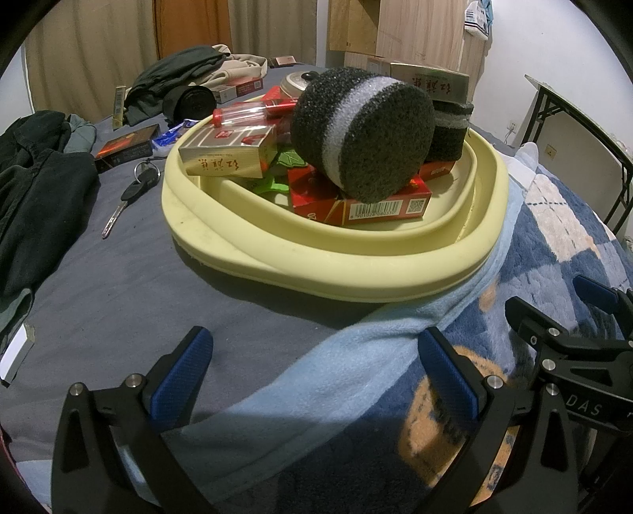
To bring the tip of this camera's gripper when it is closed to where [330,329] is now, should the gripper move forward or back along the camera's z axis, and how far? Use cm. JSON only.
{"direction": "back", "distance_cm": 2.8}

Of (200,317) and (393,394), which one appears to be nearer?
(393,394)

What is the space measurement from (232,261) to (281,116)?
0.100m

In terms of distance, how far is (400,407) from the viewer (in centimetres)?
7.9

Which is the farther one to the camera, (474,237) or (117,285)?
(117,285)

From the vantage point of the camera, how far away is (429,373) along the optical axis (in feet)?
0.278

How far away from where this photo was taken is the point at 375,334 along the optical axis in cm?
8.9

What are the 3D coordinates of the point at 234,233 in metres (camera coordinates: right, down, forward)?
(-0.032, -0.011, 0.095)

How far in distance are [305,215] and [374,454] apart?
0.371 ft

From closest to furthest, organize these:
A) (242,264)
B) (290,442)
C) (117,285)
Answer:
(290,442)
(242,264)
(117,285)

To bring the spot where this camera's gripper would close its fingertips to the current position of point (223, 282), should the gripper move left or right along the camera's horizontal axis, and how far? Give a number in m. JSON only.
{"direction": "left", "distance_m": 0.045}

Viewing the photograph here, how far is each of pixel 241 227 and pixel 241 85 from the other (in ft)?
1.166

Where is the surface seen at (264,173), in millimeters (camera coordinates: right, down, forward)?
(-28, -50, 135)

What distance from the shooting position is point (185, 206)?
0.109m

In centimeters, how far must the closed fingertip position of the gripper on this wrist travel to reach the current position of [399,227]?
7.4

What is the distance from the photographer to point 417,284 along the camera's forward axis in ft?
0.273

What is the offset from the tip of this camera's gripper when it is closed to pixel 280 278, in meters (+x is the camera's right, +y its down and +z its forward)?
(-0.012, -0.028, -0.040)

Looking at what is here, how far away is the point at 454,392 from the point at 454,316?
44mm

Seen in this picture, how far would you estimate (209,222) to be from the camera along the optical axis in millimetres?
101

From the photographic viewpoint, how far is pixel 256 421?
7.1cm

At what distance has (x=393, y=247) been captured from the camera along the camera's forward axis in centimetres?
10.3

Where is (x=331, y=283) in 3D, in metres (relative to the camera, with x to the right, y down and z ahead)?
(0.007, 0.008, 0.085)

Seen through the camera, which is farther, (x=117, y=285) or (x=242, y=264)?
(x=117, y=285)

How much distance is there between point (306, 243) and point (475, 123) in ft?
7.203

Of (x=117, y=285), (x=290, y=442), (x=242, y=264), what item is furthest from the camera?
(x=117, y=285)

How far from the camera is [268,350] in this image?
9.7 centimetres

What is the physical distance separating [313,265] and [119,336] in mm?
111
